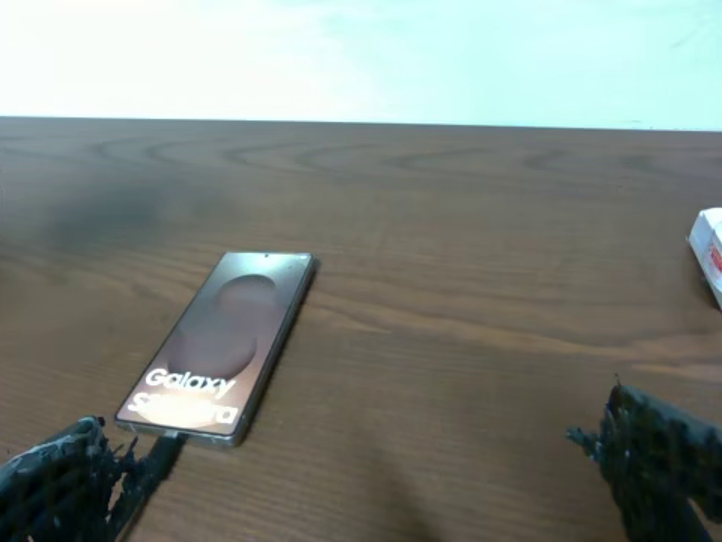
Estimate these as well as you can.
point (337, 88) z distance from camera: 57cm
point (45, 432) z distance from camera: 27cm
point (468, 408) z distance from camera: 26cm
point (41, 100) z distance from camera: 69cm
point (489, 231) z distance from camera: 39cm
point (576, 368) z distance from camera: 28cm
